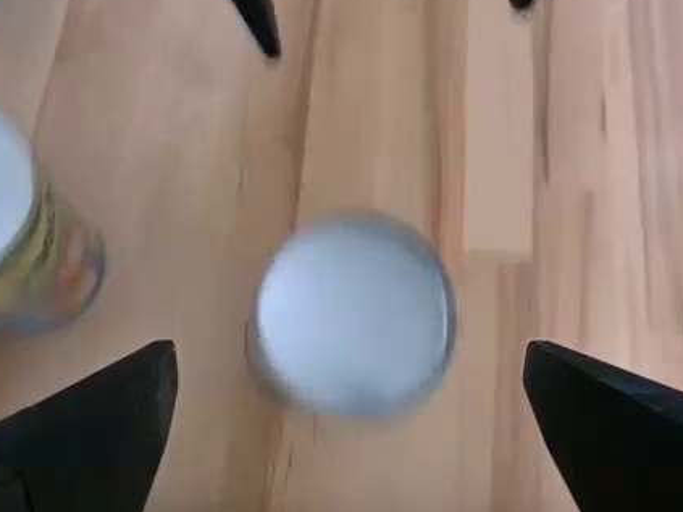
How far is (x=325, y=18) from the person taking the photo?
0.32 meters

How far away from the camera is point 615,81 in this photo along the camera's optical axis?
13.70 inches

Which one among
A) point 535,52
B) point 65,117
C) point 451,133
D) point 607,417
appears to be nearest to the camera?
point 607,417

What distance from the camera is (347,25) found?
31.8 centimetres

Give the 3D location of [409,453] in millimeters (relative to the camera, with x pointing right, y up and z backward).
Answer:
(33, -97, -257)

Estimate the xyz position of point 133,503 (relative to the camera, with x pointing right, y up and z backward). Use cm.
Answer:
(-3.4, -4.1, -8.3)

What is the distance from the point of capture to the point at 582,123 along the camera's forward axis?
1.094 ft

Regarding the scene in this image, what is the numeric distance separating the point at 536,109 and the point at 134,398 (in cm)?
31.2

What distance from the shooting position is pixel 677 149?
13.51 inches

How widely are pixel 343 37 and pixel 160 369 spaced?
0.888ft

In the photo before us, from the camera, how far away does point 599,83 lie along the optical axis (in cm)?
34.5

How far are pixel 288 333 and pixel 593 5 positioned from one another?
1.083ft

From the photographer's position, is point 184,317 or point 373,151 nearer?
point 184,317

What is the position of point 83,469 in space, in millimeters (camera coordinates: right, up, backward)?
(-35, -29, -67)

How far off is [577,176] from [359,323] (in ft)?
0.70

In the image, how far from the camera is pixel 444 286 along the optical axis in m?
0.18

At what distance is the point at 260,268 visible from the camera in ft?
0.88

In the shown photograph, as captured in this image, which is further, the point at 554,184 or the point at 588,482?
the point at 554,184

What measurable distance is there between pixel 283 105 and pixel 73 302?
153mm

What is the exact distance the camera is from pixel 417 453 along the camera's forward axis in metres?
0.26

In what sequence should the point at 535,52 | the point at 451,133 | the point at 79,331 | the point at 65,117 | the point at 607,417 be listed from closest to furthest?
1. the point at 607,417
2. the point at 79,331
3. the point at 65,117
4. the point at 451,133
5. the point at 535,52

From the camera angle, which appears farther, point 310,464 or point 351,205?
point 351,205

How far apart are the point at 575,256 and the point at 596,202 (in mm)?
38
